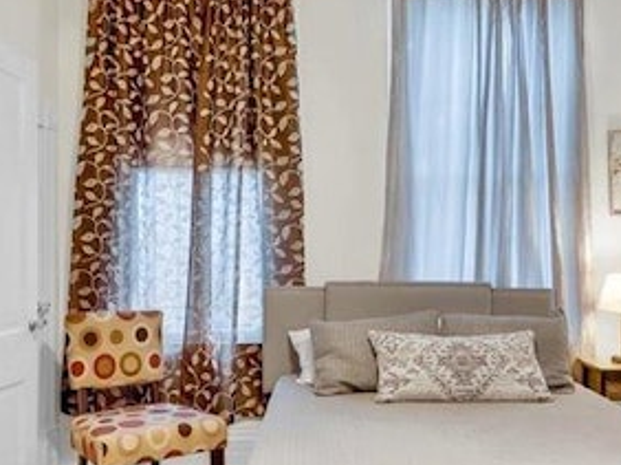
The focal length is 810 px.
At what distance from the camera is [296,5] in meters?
4.45

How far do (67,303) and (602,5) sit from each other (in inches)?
132

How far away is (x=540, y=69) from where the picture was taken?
14.2 ft

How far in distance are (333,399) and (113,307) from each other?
1.51 metres

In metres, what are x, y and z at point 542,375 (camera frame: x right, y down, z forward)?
(1.01, 0.62, 3.49)

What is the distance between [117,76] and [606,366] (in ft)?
9.66

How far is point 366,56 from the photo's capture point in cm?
445

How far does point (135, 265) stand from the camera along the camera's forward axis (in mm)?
4370

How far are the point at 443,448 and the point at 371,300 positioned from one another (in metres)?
1.46

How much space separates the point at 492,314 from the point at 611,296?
630 mm

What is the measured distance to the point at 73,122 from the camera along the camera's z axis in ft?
14.4

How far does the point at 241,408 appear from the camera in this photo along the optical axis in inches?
172

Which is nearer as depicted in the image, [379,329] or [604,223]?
[379,329]

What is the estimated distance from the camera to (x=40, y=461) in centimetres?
414

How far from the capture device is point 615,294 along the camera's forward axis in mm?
4082

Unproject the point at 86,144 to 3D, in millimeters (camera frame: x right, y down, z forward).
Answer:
(-1179, -467, 4316)

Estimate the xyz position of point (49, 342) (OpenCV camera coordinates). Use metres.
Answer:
(-1.36, 0.57, 4.29)

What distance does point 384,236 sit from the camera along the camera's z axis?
437 cm

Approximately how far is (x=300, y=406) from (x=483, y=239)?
5.13ft

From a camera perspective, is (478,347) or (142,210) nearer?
(478,347)
